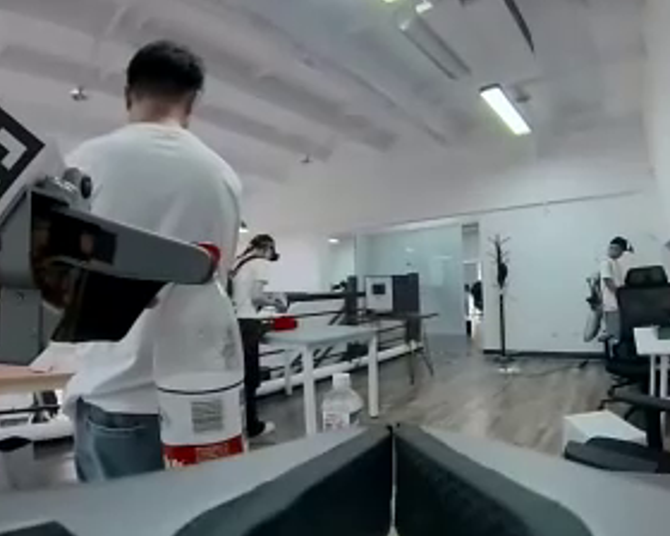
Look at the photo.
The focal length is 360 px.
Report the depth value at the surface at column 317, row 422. 2.84m
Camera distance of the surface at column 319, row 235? 6.58m
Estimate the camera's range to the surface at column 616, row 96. 3.14m
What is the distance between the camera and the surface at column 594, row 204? 3.85m
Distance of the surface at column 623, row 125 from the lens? 3.56m
